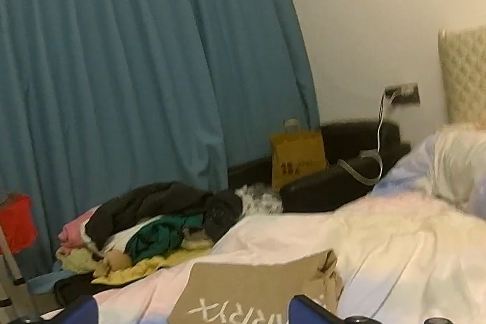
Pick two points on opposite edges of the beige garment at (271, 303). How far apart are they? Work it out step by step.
True span ≈ 25.1 cm
Edge pixels: (170, 314), (339, 297)
Span in the image = √((339 - 170)² + (314 - 297)²) = 170 px
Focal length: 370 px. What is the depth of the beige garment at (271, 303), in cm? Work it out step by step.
Depth = focal length × true span / span in the image = 370 × 25.1 / 170 = 54.6 cm
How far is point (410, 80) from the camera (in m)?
1.374
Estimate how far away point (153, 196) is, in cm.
139.7
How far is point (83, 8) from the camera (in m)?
1.529
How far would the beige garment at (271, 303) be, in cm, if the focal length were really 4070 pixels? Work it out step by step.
Depth = focal length × true span / span in the image = 4070 × 25.1 / 170 = 600.9 cm
